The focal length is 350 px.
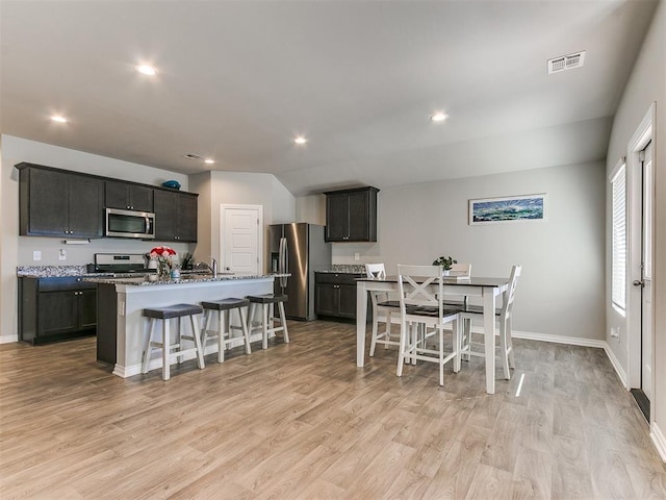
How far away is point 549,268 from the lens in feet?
15.7

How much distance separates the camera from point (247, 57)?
2.74m

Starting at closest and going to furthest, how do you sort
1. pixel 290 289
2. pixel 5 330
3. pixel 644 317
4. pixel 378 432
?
pixel 378 432 < pixel 644 317 < pixel 5 330 < pixel 290 289

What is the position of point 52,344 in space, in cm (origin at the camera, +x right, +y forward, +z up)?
(-352, 445, -118)

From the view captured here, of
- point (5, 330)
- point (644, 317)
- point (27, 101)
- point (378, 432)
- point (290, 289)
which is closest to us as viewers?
point (378, 432)

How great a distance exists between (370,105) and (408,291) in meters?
1.98

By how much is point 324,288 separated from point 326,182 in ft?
6.27

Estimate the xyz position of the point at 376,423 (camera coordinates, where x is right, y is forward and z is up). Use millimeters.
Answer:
(290, 2383, -1165)

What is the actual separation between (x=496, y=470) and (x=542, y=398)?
125cm

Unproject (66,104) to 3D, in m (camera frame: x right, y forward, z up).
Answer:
(-2.69, 3.58, 1.47)

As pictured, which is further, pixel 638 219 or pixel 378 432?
pixel 638 219

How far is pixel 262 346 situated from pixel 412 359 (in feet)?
5.89

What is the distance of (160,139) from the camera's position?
15.2 feet

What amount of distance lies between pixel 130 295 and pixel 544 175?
5235mm

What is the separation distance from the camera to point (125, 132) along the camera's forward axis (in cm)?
441

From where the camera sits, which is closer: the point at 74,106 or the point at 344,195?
the point at 74,106

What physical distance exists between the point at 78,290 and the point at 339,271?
400 cm

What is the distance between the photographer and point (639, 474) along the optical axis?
1831 mm

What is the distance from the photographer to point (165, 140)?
184 inches

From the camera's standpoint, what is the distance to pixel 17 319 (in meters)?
4.56

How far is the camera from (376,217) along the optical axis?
20.6 ft

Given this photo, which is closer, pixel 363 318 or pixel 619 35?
pixel 619 35

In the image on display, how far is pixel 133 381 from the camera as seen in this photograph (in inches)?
124
